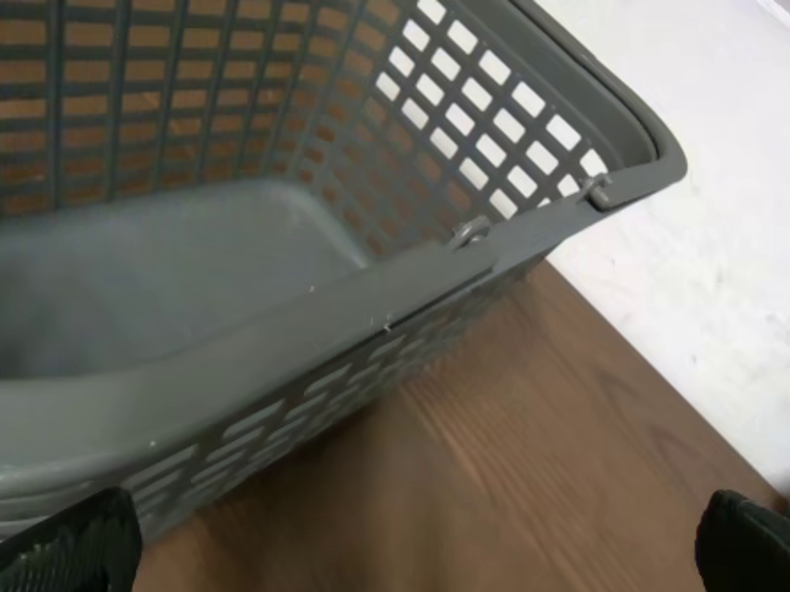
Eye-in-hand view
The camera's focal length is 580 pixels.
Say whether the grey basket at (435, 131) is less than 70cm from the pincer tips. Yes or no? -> Yes
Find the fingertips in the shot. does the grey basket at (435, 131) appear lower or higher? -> Higher
